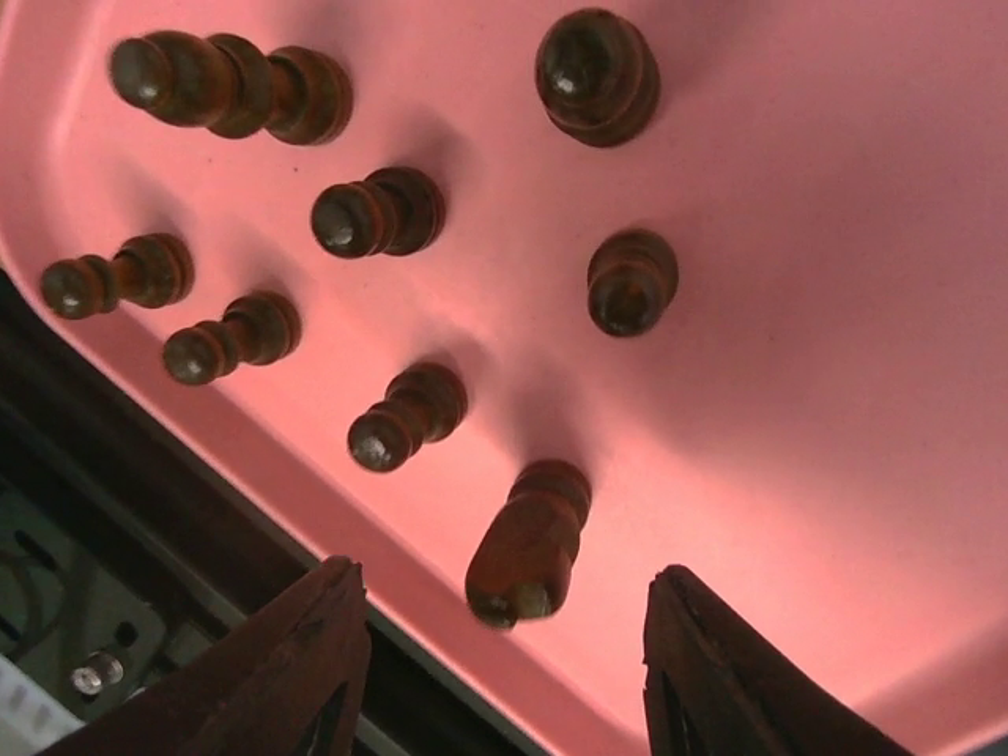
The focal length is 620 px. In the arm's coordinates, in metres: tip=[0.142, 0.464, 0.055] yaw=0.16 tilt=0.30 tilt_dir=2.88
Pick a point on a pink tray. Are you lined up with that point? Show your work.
Pink tray: pixel (799, 440)
Going straight down, the gripper lands at: (511, 595)
Error right in the picture ≈ 0.044 m
Error up in the picture ≈ 0.016 m
Picture right, in the arm's axes = (cos(yaw), sin(yaw)) = (cos(0.16), sin(0.16)) = (0.987, 0.159)
Picture up, in the arm's axes = (-sin(yaw), cos(yaw)) = (-0.159, 0.987)
Move = error right × picture right + error up × picture up = 0.044 × (0.987, 0.159) + 0.016 × (-0.159, 0.987) = (0.041, 0.023) m
Goal = tip + move = (0.142, 0.464) + (0.041, 0.023) = (0.183, 0.487) m
Distance to move = √(0.041² + 0.023²) = 0.047 m
Lined up (within 0.02 m)? 0.047 ≥ 0.02, so no
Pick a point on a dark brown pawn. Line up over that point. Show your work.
Dark brown pawn: pixel (148, 274)
Going straight down, the gripper lands at: (511, 595)
Error right in the picture ≈ -0.083 m
Error up in the picture ≈ 0.042 m
Picture right, in the arm's axes = (cos(yaw), sin(yaw)) = (cos(0.16), sin(0.16)) = (0.987, 0.159)
Picture up, in the arm's axes = (-sin(yaw), cos(yaw)) = (-0.159, 0.987)
Move = error right × picture right + error up × picture up = -0.083 × (0.987, 0.159) + 0.042 × (-0.159, 0.987) = (-0.089, 0.028) m
Goal = tip + move = (0.142, 0.464) + (-0.089, 0.028) = (0.053, 0.492) m
Distance to move = √((-0.089)² + 0.028²) = 0.093 m
Already lined up (within 0.02 m)? 0.093 ≥ 0.02, so no
